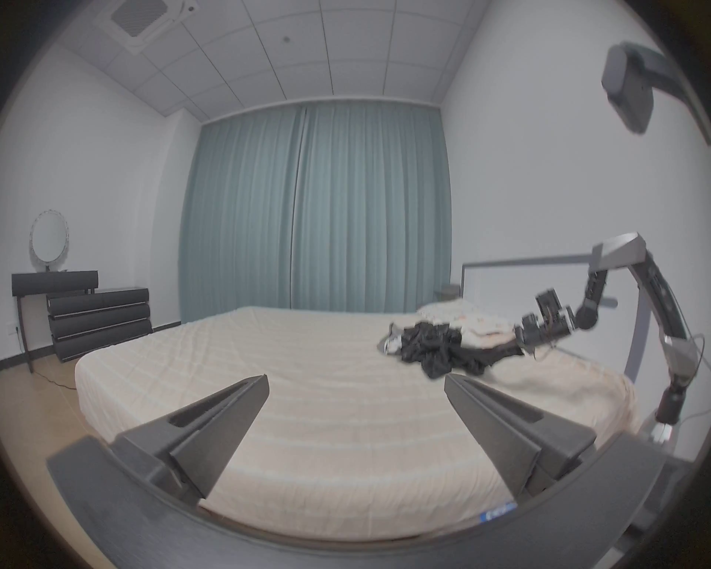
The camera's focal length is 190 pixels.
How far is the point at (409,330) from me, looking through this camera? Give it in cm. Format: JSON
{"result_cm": 79.0}
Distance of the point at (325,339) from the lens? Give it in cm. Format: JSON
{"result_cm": 95.3}
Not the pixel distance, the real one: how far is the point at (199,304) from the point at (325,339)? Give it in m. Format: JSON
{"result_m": 2.107}
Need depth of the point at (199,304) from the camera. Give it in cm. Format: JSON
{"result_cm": 202.6}
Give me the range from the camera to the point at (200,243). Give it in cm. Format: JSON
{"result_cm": 197.6}
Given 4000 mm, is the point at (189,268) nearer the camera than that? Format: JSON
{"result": true}
